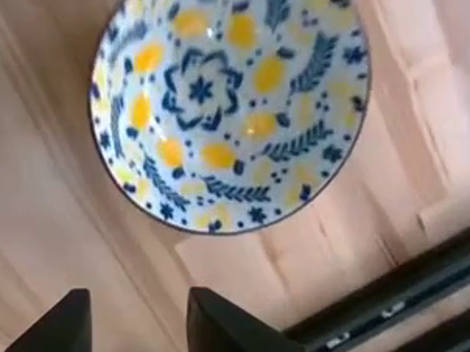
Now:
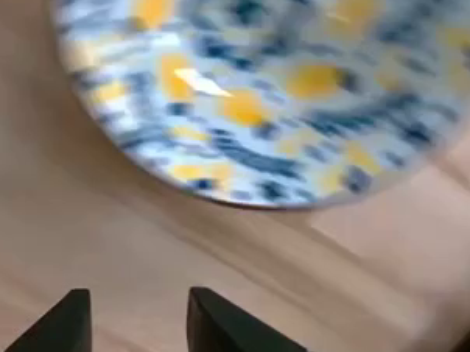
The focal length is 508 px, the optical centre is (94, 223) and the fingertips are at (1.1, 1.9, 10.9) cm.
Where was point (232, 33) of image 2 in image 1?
[183, 99]
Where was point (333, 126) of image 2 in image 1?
[217, 190]
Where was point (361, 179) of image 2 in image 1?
[217, 227]
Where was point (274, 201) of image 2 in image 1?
[164, 216]
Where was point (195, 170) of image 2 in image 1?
[126, 176]
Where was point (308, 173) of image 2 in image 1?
[190, 209]
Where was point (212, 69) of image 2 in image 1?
[161, 116]
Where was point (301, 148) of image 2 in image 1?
[193, 193]
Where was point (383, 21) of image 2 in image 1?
[269, 140]
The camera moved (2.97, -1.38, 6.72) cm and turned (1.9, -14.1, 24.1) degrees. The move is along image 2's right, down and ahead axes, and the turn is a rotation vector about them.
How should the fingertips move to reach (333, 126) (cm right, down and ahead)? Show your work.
Match in image 1: (217, 190)
Lens distortion: small
Corrected for the turn = (217, 190) rotated by (-1.9, 14.1, -24.1) degrees = (332, 125)
Shift in x = 332 − 333 = -1 px, too small to triangulate
Depth ≈ 16.3 cm
Right of the camera = (x − centre x) × depth ÷ focal length = (333 − 94) × 16.3 ÷ 508 = 7.7 cm
Down from the camera = (y − centre y) × depth ÷ focal length = (126 − 223) × 16.3 ÷ 508 = -3.1 cm
Offset = (right, down, depth) − fingertips = (7.7, -3.1, 16.3) − (1.1, 1.9, 10.9) = (6.6, -5.0, 5.4) cm
Between the fingers? no
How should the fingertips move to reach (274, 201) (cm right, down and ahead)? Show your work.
Match in image 1: (164, 216)
Lens distortion: small
Corrected for the turn = (164, 216) rotated by (-1.9, 14.1, -24.1) degrees = (288, 176)
Shift in y = 176 − 201 = -25 px
Pixels from centre = 176 − 223 = -47 px
Depth = (focal length × move down − pixels from centre × move ahead) ÷ shift = (508 × (-1.38) − (-47) × 6.72) ÷ (-25) = (-701.04 − (-315.84)) ÷ (-25) = -385.2 ÷ (-25) = 15.4 cm
Right of the camera = (x − centre x) × depth ÷ focal length = (274 − 94) × 15.4 ÷ 508 = 5.5 cm
Down from the camera = (y − centre y) × depth ÷ focal length = (201 − 223) × 15.4 ÷ 508 = -0.7 cm
Offset = (right, down, depth) − fingertips = (5.5, -0.7, 15.4) − (1.1, 1.9, 10.9) = (4.4, -2.6, 4.5) cm
Between the fingers? no
